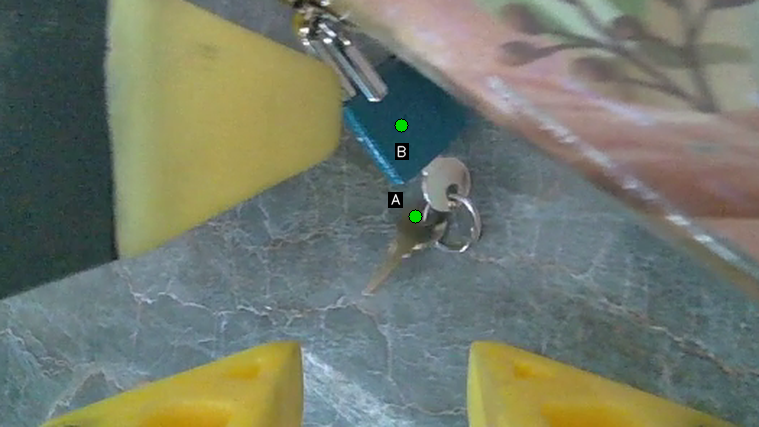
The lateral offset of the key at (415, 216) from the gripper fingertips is 0.008 metres right.
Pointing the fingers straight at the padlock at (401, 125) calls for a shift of 0.004 metres right and 0.020 metres up.
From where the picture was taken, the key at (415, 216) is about 0.155 metres away.
